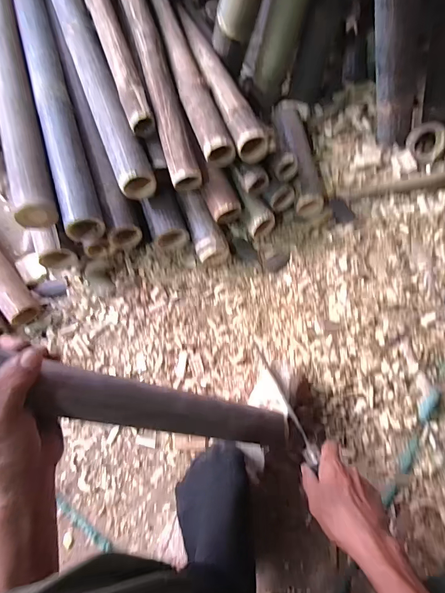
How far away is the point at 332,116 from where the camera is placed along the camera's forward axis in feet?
2.689

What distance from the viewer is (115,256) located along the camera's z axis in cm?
72.6

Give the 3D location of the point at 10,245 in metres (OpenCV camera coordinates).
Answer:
(-0.425, -0.102, 0.752)

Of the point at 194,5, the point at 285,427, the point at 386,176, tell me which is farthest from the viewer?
the point at 194,5

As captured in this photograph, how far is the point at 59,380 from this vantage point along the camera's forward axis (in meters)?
0.338

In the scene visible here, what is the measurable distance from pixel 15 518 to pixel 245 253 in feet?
1.750

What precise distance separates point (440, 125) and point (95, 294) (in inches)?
30.29

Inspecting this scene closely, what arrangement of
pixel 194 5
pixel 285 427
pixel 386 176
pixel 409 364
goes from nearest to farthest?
1. pixel 285 427
2. pixel 409 364
3. pixel 386 176
4. pixel 194 5

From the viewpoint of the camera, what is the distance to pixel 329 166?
763 mm

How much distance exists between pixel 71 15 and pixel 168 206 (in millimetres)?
466

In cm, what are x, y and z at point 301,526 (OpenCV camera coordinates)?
(12.5, 36.1, 54.1)

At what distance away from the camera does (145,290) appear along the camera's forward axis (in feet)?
2.268

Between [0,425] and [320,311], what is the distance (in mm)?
516

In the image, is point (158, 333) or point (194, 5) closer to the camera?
point (158, 333)

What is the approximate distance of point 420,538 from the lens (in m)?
0.519

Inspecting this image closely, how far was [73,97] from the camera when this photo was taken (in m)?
0.752

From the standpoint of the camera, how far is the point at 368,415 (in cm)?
58.2

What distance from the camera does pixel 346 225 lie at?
2.321 feet

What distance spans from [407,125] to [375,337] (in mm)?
463

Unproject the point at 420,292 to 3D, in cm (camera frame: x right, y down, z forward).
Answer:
(37.7, -0.8, 65.8)

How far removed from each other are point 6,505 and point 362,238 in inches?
26.62

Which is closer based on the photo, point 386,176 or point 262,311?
point 262,311

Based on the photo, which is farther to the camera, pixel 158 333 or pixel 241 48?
pixel 241 48
